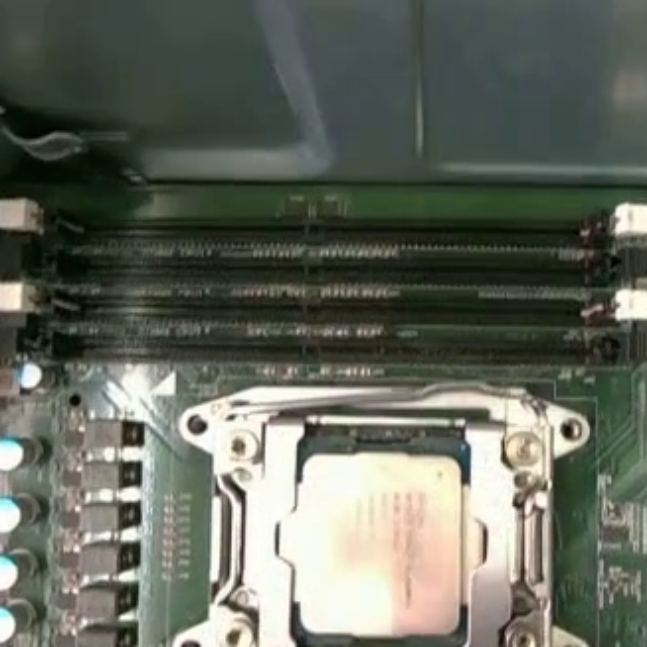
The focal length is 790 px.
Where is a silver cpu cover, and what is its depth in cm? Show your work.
Pixel: (394, 539)
Edges: (213, 542), (551, 538)
Size in pixels = √((551 − 213)² + (542 − 538)²) = 338 px
Real size ≈ 8.2 cm
Depth = focal length × real size ÷ size in pixels = 790 × 8.2 ÷ 338 = 19.2 cm
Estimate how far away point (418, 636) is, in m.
0.189
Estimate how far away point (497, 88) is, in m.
0.154
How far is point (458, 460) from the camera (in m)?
0.192
